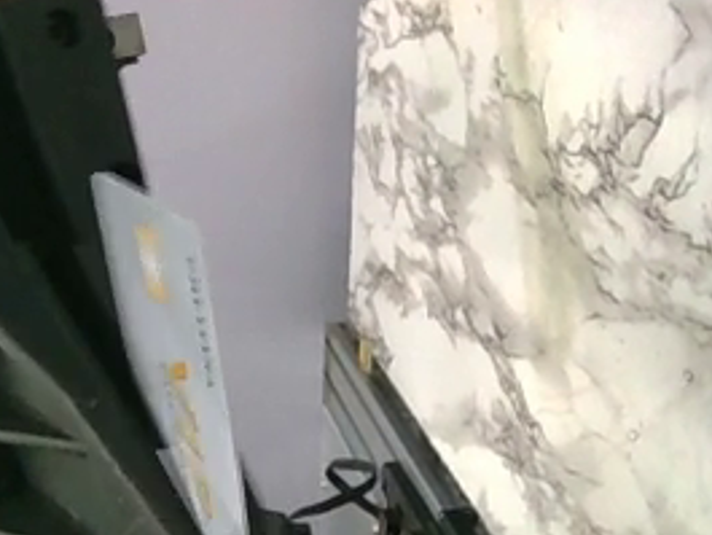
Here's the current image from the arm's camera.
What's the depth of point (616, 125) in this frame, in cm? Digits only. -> 38.8
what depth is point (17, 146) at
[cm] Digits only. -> 20.0
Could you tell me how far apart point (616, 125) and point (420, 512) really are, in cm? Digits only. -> 30.2
